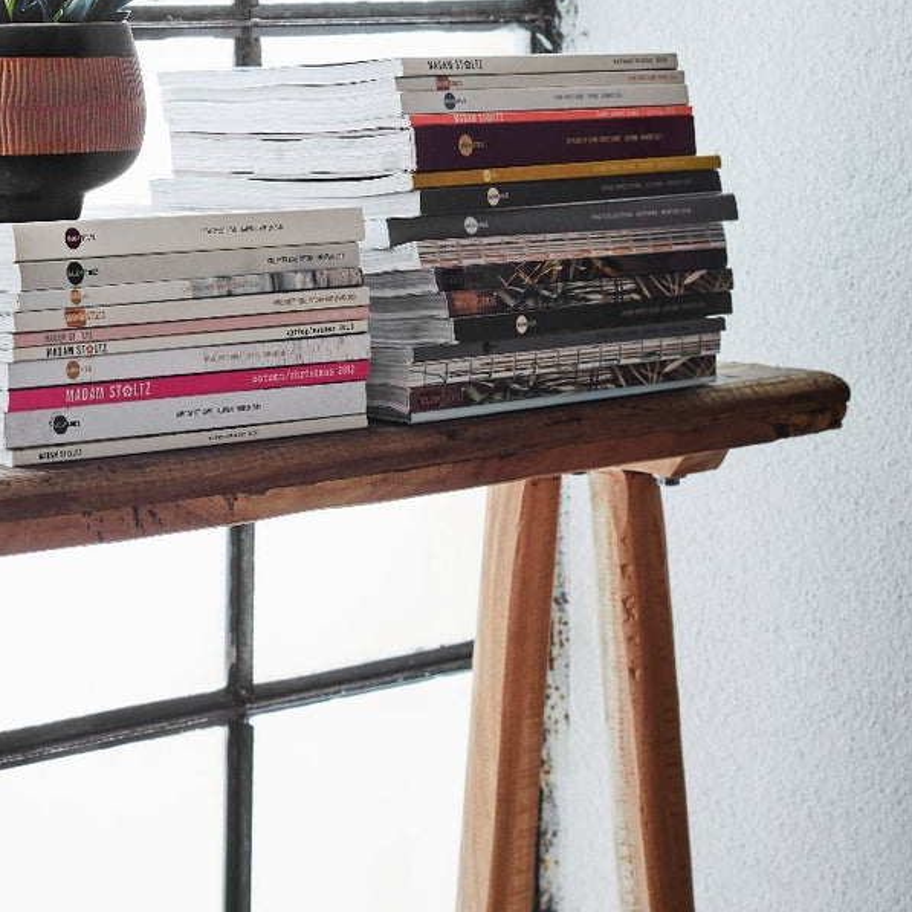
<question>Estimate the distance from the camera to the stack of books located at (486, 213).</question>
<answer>About 2.25 m.</answer>
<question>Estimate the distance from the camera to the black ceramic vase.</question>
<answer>About 2.14 m.</answer>
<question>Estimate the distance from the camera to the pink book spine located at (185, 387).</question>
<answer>About 2.10 m.</answer>
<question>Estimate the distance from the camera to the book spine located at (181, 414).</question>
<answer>About 2.10 m.</answer>
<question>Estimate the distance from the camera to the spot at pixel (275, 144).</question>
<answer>About 2.32 m.</answer>
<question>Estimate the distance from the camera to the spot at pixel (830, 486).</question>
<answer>About 2.65 m.</answer>
